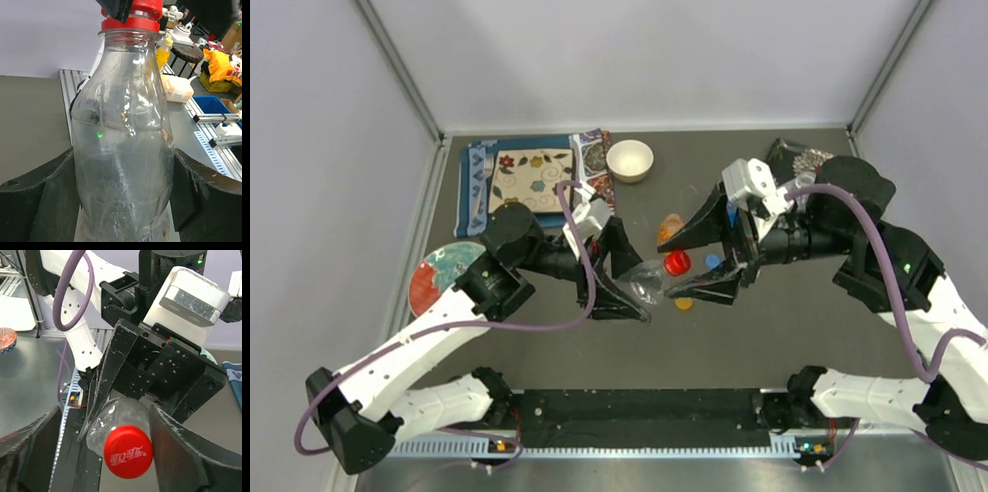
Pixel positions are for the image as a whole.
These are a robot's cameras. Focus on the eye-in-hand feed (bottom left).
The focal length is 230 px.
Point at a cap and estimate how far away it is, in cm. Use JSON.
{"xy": [128, 451], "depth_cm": 13.3}
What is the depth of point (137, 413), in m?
0.190
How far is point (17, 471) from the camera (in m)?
0.079
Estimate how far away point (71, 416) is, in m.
0.656
